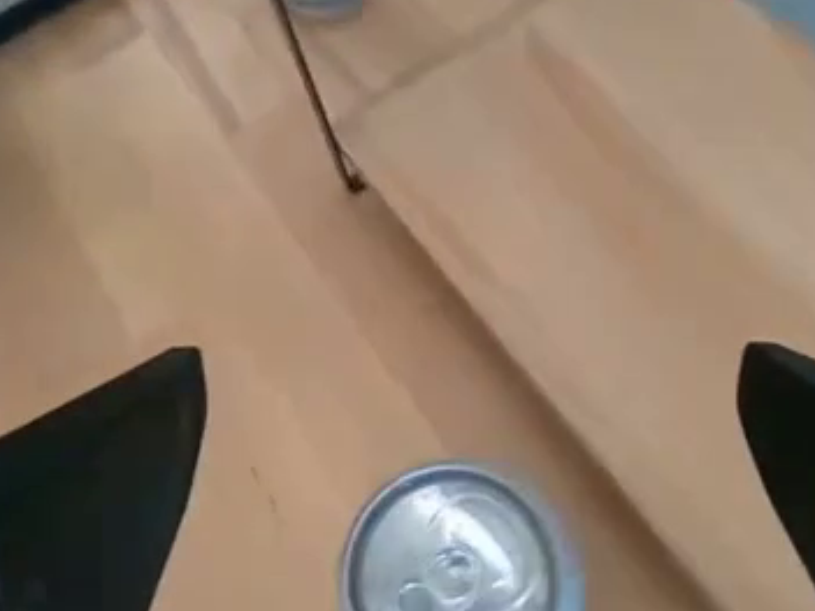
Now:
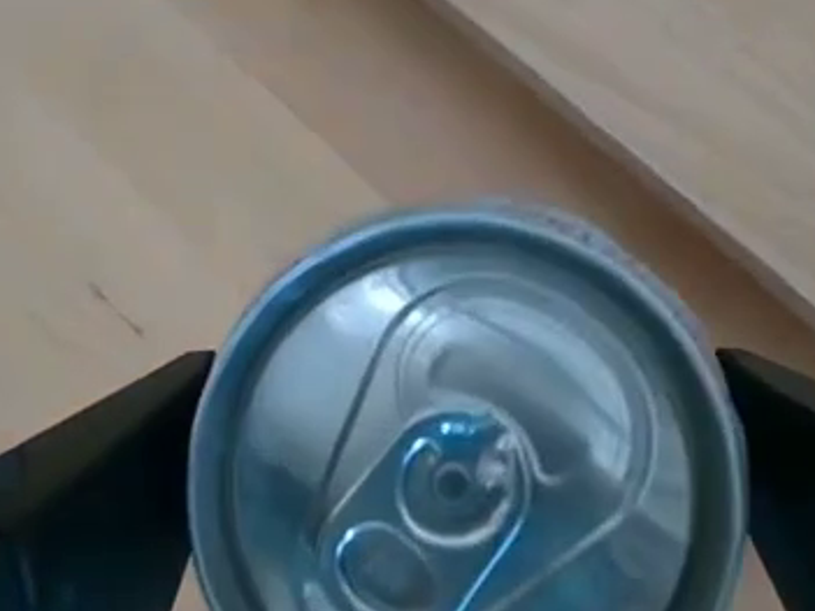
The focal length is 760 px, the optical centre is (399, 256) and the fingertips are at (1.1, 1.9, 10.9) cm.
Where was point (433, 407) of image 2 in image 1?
[449, 545]
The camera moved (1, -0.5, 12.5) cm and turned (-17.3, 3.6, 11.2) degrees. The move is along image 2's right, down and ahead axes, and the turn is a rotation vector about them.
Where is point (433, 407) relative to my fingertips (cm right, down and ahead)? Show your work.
Same point in image 1: (449, 545)
Lens distortion: small
Without the rotation = (449, 545) rotated by (17.3, -3.6, -11.2) degrees = (429, 294)
Shift in y = 294 − 407 = -113 px
Pixels from centre = 294 − 256 = 38 px
Depth = (focal length × move down − pixels from centre × move ahead) ÷ shift = (760 × (-0.5) − 38 × 12.5) ÷ (-113) = (-380 − 475) ÷ (-113) = -855 ÷ (-113) = 7.6 cm
Right of the camera = (x − centre x) × depth ÷ focal length = (433 − 399) × 7.6 ÷ 760 = 0.3 cm
Down from the camera = (y − centre y) × depth ÷ focal length = (407 − 256) × 7.6 ÷ 760 = 1.5 cm
Offset = (right, down, depth) − fingertips = (0.3, 1.5, 7.6) − (1.1, 1.9, 10.9) = (-0.8, -0.4, -3.3) cm
Between the fingers? maybe
